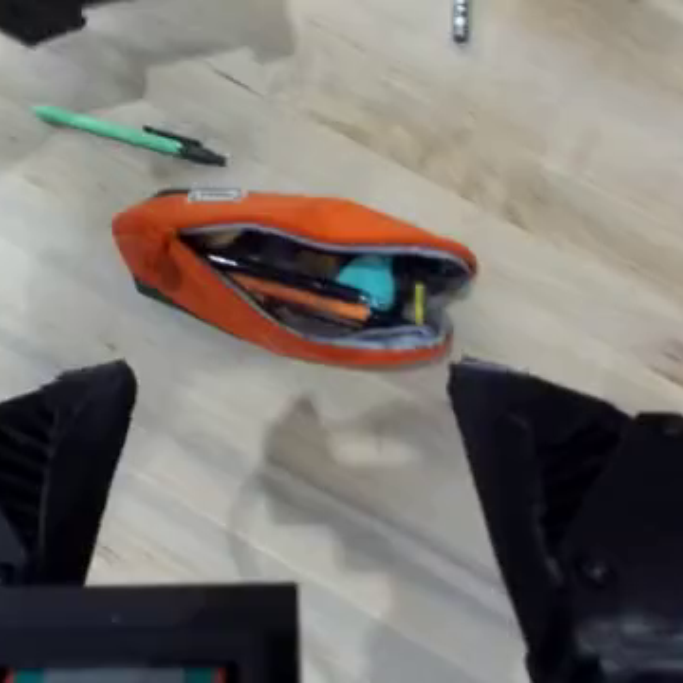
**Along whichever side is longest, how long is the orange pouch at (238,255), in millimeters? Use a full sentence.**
The estimated length of the orange pouch at (238,255) is 221 mm.

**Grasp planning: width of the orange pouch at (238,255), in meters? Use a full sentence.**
To fit around the orange pouch at (238,255), the fingers should spread 0.101 m.

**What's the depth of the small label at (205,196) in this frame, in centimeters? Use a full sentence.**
The distance between the lens and the small label at (205,196) is 42.3 cm.

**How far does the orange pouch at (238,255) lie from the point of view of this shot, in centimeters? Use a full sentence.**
The z-distance from the camera to the orange pouch at (238,255) is 45.9 cm.

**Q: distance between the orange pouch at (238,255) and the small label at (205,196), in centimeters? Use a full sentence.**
The Euclidean distance from the orange pouch at (238,255) to the small label at (205,196) measures 5.1 cm.

